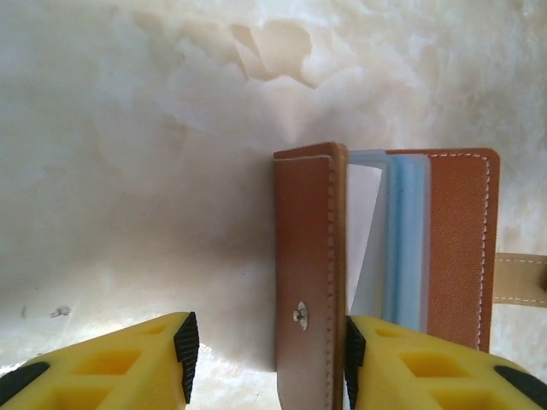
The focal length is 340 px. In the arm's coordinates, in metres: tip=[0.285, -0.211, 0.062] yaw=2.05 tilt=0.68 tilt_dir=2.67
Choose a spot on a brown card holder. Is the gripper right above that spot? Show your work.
Brown card holder: pixel (310, 172)
Where the gripper would land: (202, 284)
Offset right in the picture ~ 0.016 m
Offset up in the picture ~ 0.044 m
Picture right, in the arm's axes = (cos(yaw), sin(yaw)) = (cos(2.05), sin(2.05)) = (-0.461, 0.887)
Picture up, in the arm's axes = (-sin(yaw), cos(yaw)) = (-0.887, -0.461)
Move = offset right * picture right + offset up * picture up = 0.016 * (-0.461, 0.887) + 0.044 * (-0.887, -0.461) = (-0.046, -0.006) m
Target = tip + move = (0.285, -0.211) + (-0.046, -0.006) = (0.239, -0.217) m
Length of the move = sqrt((-0.046)**2 + (-0.006)**2) = 0.046 m
Lined up (within 0.02 m)? 0.046 >= 0.02, so no
